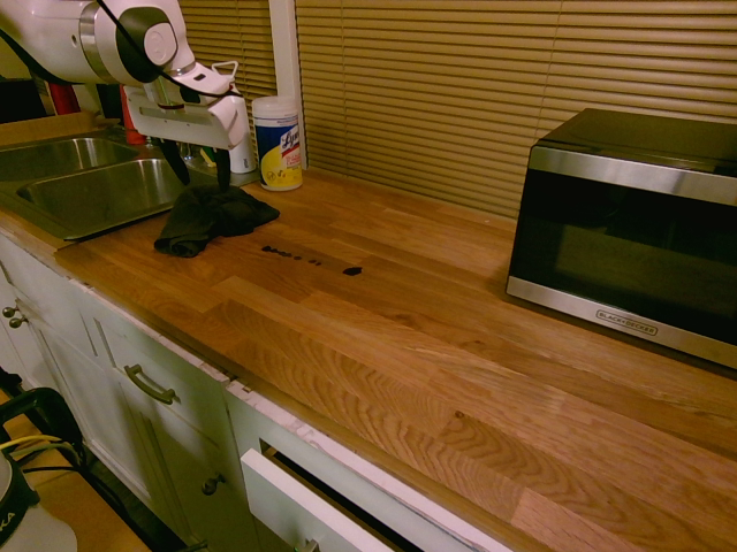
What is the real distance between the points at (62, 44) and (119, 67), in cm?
6.7
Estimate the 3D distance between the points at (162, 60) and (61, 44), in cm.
11.1
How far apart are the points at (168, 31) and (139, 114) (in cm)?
20.2
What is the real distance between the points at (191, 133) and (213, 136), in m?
0.04
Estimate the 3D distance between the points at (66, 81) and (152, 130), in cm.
17.0
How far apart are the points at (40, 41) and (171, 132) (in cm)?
21.8
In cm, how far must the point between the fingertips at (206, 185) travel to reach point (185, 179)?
4.2
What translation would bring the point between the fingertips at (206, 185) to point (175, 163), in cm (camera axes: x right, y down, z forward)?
-4.6, -3.4, -2.5
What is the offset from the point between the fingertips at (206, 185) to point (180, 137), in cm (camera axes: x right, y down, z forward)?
-1.5, -6.3, -8.1
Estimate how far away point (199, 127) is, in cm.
71.9
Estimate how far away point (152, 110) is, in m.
0.74
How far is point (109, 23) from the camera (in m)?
0.53
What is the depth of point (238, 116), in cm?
71.9
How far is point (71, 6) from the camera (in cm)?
54.7
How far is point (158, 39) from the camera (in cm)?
57.5
